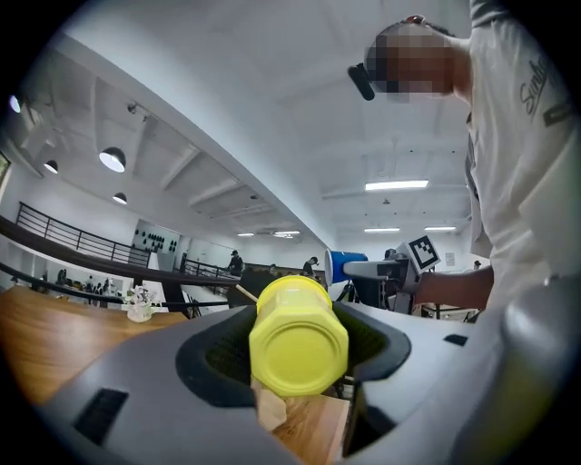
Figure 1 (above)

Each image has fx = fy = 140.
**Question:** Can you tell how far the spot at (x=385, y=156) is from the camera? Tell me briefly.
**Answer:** The camera is 2.35 meters from the spot at (x=385, y=156).

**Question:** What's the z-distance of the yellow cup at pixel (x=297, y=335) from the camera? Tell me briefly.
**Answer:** Around 0.07 meters.

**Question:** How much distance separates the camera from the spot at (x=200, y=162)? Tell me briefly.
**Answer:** 3.14 meters or so.

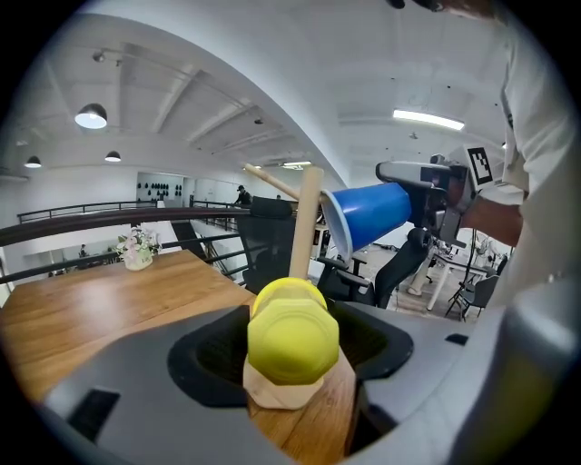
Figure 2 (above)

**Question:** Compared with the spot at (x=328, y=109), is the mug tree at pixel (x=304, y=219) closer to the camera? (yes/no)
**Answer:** yes

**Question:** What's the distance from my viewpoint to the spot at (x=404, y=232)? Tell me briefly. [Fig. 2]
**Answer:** 4.35 meters from the camera.

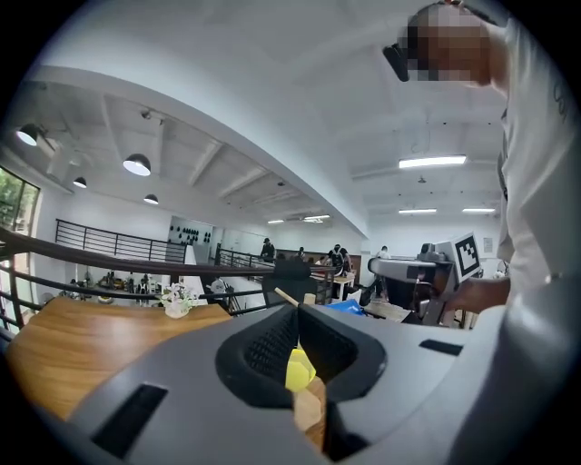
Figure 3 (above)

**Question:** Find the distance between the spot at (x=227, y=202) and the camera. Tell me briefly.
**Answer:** 6.30 meters from the camera.

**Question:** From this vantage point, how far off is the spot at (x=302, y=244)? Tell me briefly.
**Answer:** The depth is 6.47 meters.

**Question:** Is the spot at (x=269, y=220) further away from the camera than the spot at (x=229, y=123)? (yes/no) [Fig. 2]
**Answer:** no

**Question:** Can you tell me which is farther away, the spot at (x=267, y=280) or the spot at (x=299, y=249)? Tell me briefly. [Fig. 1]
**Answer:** The spot at (x=299, y=249) sits farther back.

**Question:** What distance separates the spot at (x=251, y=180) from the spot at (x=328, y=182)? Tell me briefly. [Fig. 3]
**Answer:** ~2.73 meters

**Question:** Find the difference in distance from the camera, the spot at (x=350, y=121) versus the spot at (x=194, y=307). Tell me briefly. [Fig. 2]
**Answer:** The spot at (x=350, y=121) is 2.32 meters farther back.

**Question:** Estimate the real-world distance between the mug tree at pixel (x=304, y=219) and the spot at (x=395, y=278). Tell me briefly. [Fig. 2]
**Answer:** 1.11 meters or so.

